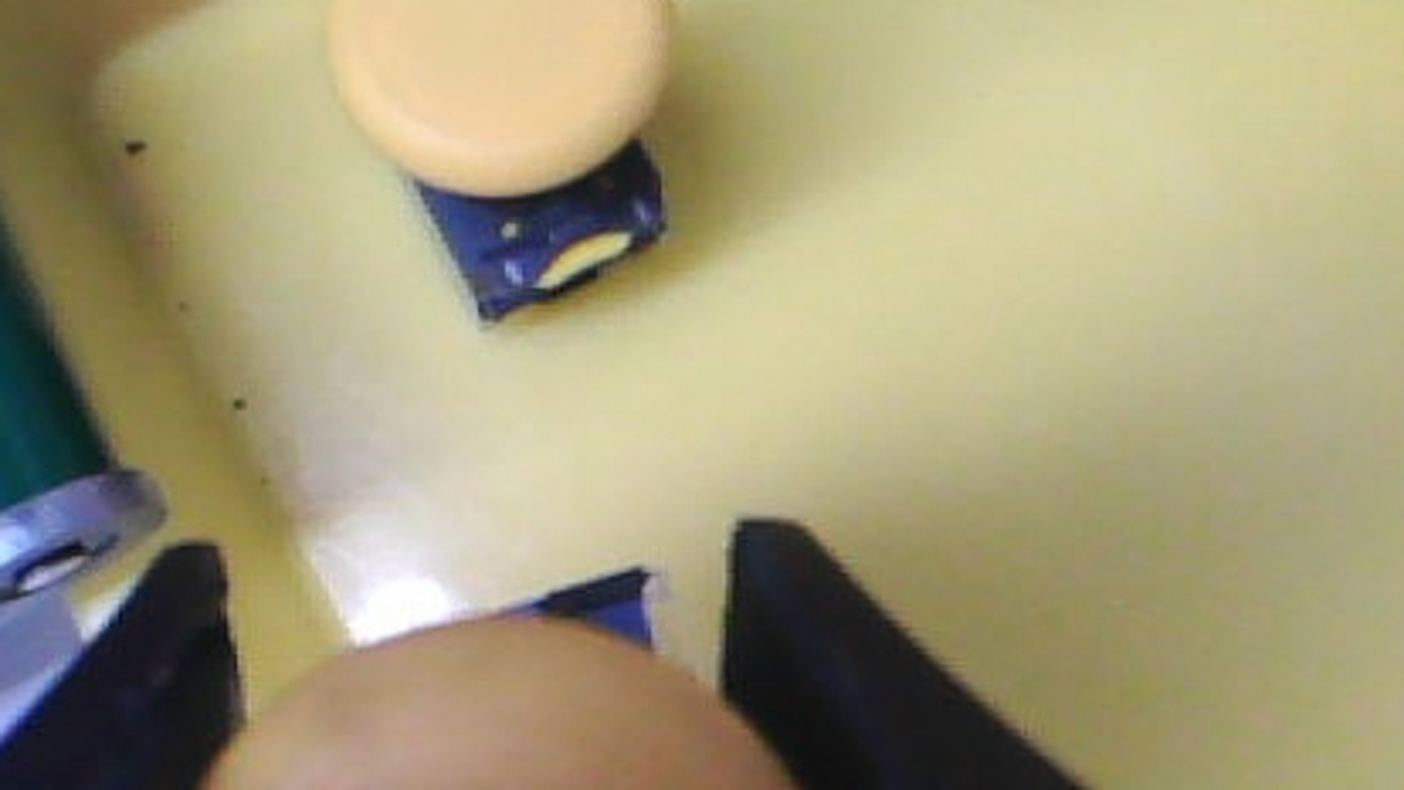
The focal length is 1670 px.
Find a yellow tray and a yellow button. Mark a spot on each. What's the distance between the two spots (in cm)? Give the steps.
Yellow tray: at (1107, 279), depth ≈ 24.5 cm
Yellow button: at (496, 11), depth ≈ 18.0 cm
Gap across the image ≈ 9.5 cm
Depth gap = 24.5 - 18.0 = 6.5 cm
Total distance = sqrt(gap across the image^2 + depth gap^2) = sqrt(9.5^2 + 6.5^2) = 11.5 cm
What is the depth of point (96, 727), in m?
0.087
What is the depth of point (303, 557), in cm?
24.0
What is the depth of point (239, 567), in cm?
10.7
